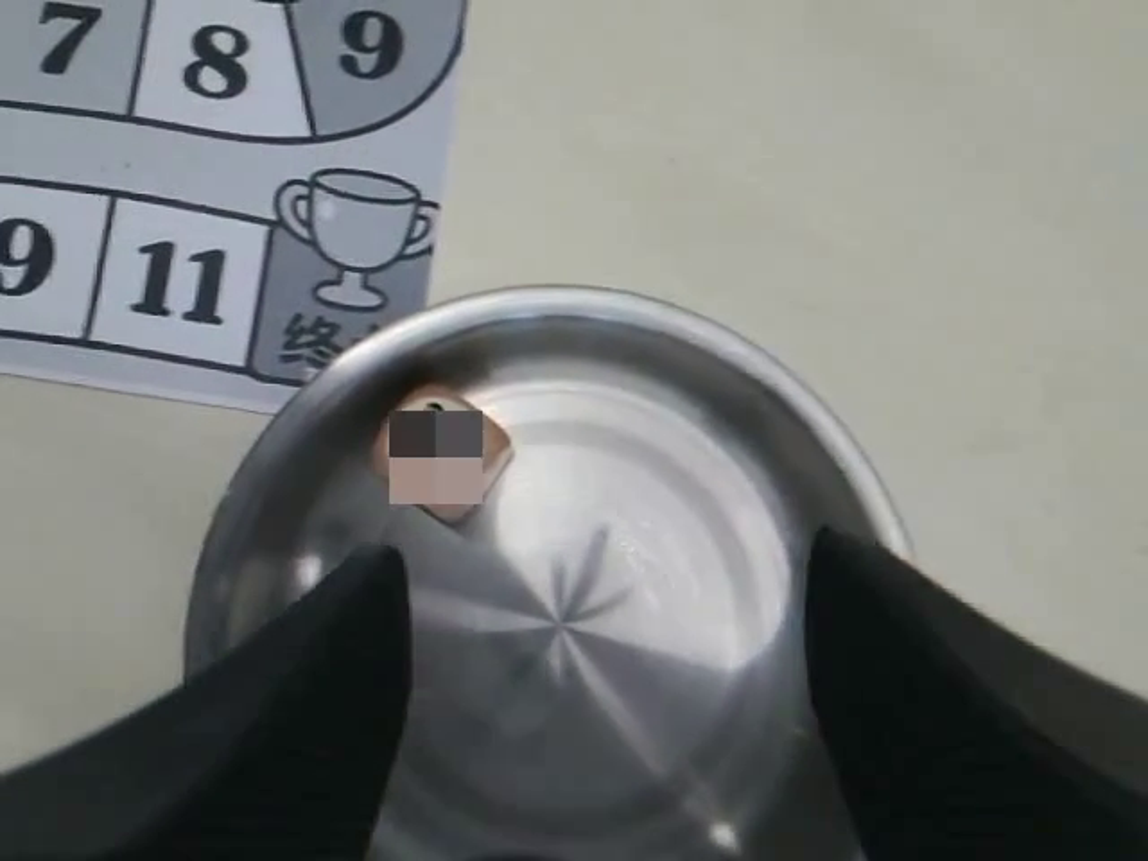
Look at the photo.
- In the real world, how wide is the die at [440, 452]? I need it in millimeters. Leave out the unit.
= 32
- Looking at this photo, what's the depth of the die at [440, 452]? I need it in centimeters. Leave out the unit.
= 23.1
